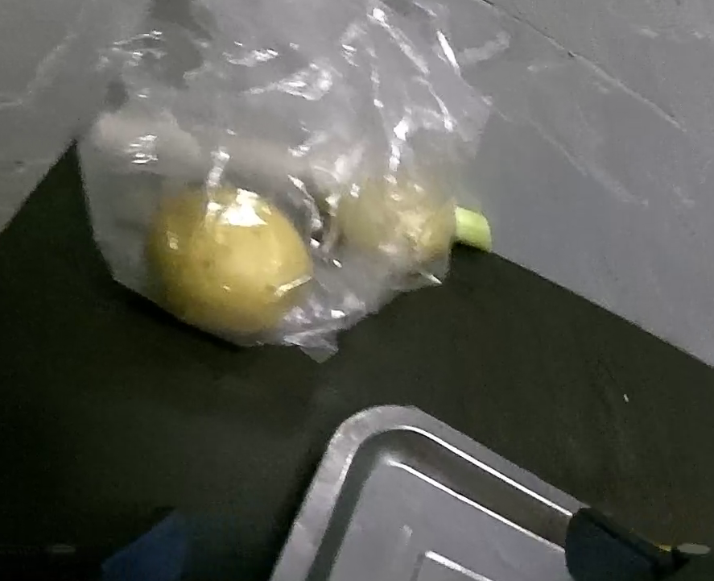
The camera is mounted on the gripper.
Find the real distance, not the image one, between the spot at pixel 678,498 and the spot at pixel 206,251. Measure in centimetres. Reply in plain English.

Best guess: 30.6 cm.

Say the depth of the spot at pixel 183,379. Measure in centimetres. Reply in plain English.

About 23.6 cm from the camera.

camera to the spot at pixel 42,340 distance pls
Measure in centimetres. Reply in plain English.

It's 21.9 cm away.

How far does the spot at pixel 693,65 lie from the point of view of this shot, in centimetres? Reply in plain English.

Maybe 28.4 cm.

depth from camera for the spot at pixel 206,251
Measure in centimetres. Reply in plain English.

Around 22.1 cm.

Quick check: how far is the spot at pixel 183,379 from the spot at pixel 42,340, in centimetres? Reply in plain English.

It's about 6.2 cm.

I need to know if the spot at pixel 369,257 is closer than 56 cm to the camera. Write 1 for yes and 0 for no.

1

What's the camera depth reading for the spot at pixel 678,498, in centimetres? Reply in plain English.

Estimated at 31.7 cm.

